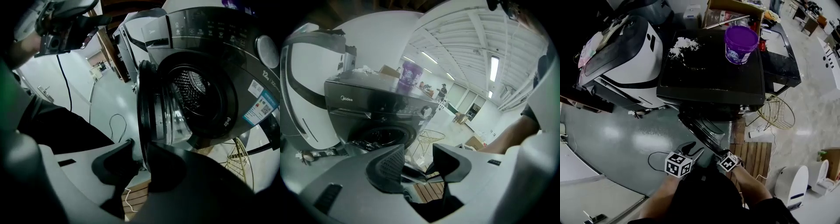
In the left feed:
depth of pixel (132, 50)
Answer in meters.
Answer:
Approx. 0.554 m.
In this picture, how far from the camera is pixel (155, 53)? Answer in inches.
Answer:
Approx. 11.3 in.
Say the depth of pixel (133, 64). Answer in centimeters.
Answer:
Approx. 71.7 cm.
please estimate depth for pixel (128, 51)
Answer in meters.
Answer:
Approx. 0.592 m.
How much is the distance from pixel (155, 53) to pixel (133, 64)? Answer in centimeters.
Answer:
Approx. 53.4 cm.
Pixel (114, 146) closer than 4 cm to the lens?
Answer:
No.
